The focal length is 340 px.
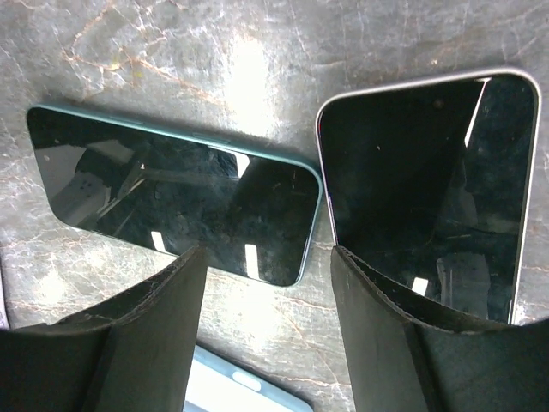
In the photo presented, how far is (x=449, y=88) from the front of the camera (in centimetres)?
10.7

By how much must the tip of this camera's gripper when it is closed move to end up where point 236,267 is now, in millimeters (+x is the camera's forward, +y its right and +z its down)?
(24, -17, 10)

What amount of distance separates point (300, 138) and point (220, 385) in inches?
7.38

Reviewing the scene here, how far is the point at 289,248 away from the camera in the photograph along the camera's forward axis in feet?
0.514

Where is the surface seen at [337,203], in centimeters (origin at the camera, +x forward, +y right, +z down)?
(13.8, 2.7, -0.1)

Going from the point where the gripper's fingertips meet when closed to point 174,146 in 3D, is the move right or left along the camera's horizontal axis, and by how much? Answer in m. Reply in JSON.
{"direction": "left", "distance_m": 0.041}

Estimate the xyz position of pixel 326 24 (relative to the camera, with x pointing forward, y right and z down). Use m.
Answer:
(0.115, 0.019, -0.063)

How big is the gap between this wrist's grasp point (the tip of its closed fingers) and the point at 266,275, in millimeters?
25

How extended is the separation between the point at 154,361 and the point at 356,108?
10.0 centimetres

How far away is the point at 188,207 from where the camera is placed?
0.161 metres

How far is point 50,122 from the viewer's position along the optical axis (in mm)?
157

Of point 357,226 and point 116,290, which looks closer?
point 357,226

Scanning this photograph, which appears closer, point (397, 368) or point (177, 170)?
point (397, 368)

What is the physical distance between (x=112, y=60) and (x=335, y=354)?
190 millimetres

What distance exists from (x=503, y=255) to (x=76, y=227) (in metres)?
0.225

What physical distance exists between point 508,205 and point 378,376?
8.1cm

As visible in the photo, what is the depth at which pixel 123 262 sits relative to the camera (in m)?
0.209

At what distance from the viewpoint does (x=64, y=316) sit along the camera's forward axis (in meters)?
0.263

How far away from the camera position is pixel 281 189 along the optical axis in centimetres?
14.2

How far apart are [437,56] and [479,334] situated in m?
0.099

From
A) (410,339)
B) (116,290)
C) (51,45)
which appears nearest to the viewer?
(410,339)

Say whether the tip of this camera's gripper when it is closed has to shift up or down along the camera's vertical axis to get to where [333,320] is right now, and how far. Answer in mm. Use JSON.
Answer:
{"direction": "down", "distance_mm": 41}

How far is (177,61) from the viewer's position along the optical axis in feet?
0.449

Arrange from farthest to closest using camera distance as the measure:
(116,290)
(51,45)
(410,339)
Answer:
1. (116,290)
2. (51,45)
3. (410,339)

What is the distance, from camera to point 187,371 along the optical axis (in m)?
0.113

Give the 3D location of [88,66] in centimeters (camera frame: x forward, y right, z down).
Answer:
(14.9, -8.3, -6.3)

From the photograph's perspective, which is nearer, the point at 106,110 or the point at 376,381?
the point at 376,381
